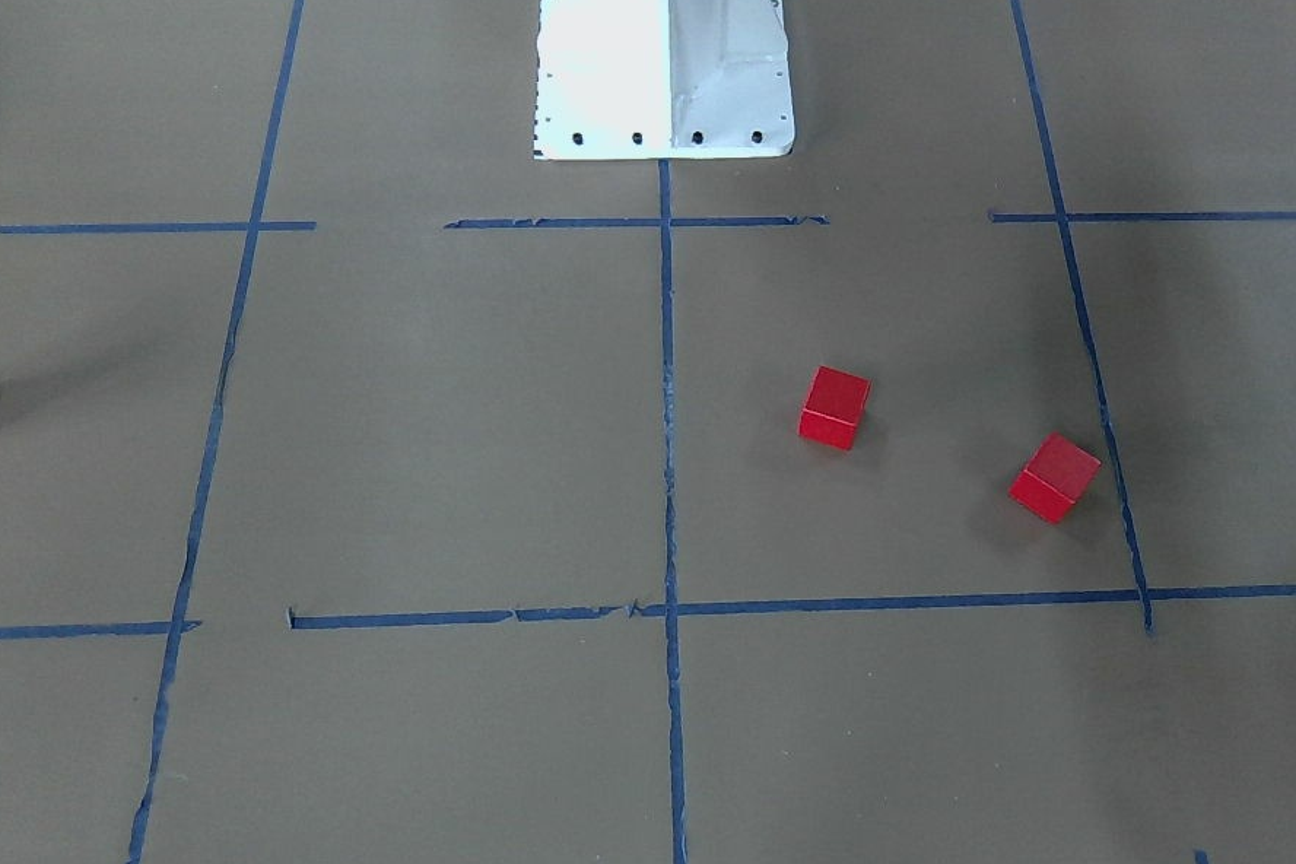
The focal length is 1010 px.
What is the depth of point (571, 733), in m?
0.79
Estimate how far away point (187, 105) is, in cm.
102.8
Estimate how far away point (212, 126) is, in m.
1.02
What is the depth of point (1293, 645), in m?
0.85
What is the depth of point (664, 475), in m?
0.88
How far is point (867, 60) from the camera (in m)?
1.10
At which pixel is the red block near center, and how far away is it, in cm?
(834, 409), 86.2 cm
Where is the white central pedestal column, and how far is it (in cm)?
(638, 56), 100.2 cm
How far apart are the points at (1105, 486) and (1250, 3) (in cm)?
67.2
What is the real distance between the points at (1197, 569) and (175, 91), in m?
1.10
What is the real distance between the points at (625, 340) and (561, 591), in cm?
24.9
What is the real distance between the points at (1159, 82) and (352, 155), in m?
0.86
